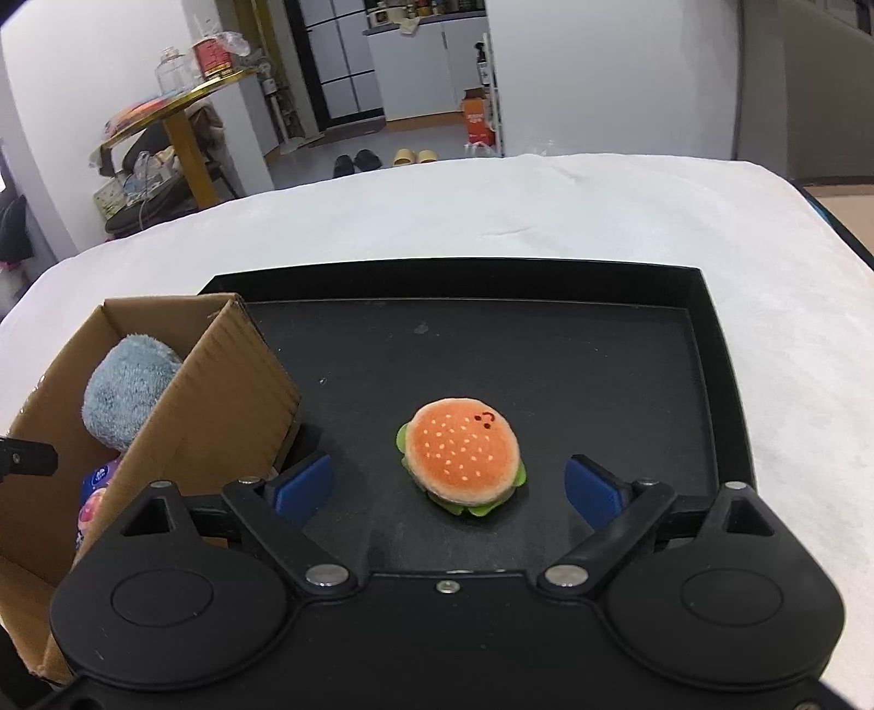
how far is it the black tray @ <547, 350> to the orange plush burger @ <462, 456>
9.9 cm
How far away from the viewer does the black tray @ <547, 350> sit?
24.2 cm
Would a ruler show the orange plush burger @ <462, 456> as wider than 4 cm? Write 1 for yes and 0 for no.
1
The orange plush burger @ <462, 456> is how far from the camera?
17.4 cm
